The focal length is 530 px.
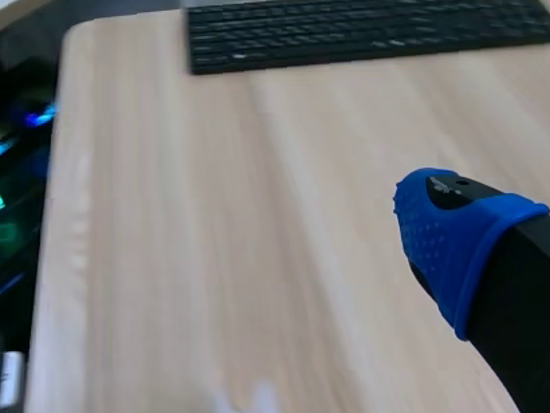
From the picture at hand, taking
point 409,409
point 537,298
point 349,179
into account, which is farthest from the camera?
point 349,179

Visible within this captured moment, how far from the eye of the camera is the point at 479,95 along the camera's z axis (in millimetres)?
519

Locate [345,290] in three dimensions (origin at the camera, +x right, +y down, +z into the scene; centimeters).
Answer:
(4.8, 5.8, 37.6)

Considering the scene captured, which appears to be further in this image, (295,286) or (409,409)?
(295,286)

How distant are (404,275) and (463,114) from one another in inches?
7.75

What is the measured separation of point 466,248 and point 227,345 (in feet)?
0.892

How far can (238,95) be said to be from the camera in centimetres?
51.7

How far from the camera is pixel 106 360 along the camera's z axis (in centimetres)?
33.8

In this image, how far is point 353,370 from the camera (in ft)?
1.111

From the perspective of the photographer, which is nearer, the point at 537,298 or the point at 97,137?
the point at 537,298

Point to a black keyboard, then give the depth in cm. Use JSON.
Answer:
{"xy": [372, 24], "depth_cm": 58.0}

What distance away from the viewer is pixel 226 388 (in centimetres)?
32.9

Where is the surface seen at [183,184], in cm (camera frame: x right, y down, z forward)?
(-7.8, -1.9, 43.8)

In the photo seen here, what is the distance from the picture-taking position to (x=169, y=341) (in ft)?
1.140

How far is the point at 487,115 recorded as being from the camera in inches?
19.66

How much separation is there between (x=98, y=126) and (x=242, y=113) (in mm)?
137

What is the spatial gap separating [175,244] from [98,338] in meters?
0.089

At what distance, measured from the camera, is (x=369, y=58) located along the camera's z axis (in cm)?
55.6
